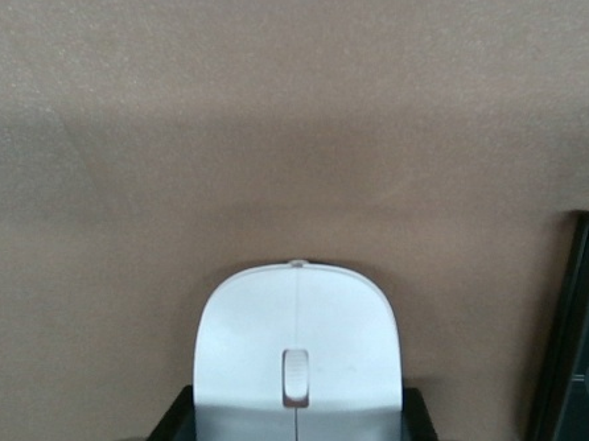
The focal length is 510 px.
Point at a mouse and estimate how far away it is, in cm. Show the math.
Position in the image: (297, 362)
Edge pixels: (196, 404), (400, 404)
Size in pixels = 400 - 196 = 204 px
Real size ≈ 5.6 cm
Depth = focal length * real size / size in pixels = 510 * 5.6 / 204 = 14.0 cm
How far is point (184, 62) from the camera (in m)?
0.133
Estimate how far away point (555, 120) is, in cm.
13.4
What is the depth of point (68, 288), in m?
0.149
